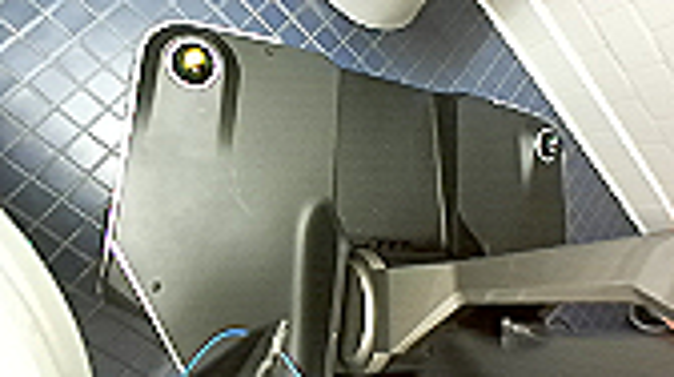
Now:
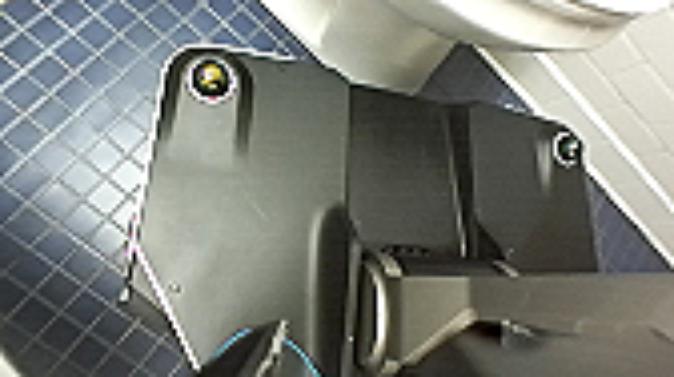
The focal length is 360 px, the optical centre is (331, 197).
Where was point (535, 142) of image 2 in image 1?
[519, 138]
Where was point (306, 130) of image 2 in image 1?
[294, 120]
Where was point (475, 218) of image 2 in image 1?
[458, 214]
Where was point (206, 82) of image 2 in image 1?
[188, 66]
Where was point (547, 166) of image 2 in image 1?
[529, 162]
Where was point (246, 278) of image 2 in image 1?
[230, 276]
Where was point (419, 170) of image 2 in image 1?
[405, 163]
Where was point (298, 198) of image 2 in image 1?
[285, 193]
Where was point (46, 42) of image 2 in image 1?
out of view
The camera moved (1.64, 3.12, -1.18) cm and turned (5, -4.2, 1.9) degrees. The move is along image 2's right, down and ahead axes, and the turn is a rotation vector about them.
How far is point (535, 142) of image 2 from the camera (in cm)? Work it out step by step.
Same point in image 1: (519, 138)
Lens distortion: small
Corrected for the turn = (519, 138) rotated by (-5, 4.2, -1.9) degrees = (550, 161)
Disparity in y = 161 - 142 = 19 px
Pixels from centre = 161 - 197 = -36 px
Depth = (focal length * move down - pixels from centre * move ahead) / disparity = (360 * 3.12 - (-36) * (-1.18)) / 19 = (1123.2 - 42.48) / 19 = 1080.72 / 19 = 56.9 cm
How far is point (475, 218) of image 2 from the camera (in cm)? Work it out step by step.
Same point in image 1: (458, 214)
Lens distortion: small
Corrected for the turn = (458, 214) rotated by (-5, 4.2, -1.9) degrees = (491, 242)
Disparity in y = 242 - 218 = 24 px
Pixels from centre = 242 - 197 = 45 px
Depth = (focal length * move down - pixels from centre * move ahead) / disparity = (360 * 3.12 - 45 * (-1.18)) / 24 = (1123.2 - (-53.1)) / 24 = 1176.3 / 24 = 49.0 cm
